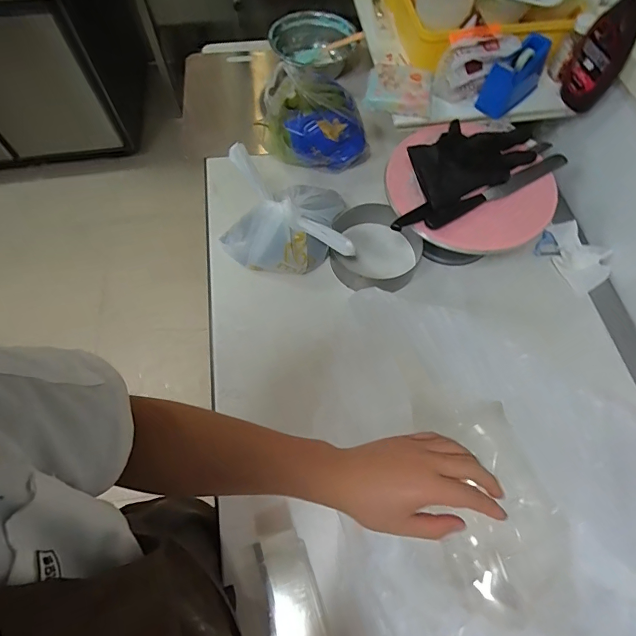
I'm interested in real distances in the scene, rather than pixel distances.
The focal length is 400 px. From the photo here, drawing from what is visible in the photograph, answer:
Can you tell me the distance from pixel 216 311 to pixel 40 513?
58.3 cm

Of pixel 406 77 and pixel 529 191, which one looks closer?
pixel 529 191

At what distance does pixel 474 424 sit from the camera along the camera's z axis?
23.89 inches

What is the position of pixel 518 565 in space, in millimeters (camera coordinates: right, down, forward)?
(278, 343, 560)

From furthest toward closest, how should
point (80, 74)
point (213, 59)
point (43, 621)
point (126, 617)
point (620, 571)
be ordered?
point (80, 74) > point (213, 59) > point (620, 571) > point (126, 617) > point (43, 621)

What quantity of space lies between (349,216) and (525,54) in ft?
1.361

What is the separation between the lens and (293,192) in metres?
0.735

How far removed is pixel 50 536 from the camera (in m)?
0.220

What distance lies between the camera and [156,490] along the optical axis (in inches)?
15.46

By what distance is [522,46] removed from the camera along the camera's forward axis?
72.4cm

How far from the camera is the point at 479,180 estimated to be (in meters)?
0.696

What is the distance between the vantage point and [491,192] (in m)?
0.702

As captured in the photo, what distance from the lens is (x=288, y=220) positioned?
2.313 feet

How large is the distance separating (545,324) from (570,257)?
0.147 metres

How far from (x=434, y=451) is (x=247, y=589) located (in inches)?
14.06

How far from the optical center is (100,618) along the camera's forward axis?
22.4cm

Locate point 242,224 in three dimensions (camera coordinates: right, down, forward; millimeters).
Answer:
(-147, -182, 791)

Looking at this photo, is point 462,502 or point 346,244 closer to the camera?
point 462,502

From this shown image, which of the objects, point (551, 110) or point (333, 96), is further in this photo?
point (333, 96)

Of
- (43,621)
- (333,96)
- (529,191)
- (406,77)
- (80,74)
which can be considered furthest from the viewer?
(80,74)

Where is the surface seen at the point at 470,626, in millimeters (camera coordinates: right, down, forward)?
(163, 330, 433)

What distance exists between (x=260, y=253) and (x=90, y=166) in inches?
89.05

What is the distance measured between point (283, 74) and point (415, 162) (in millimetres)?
382
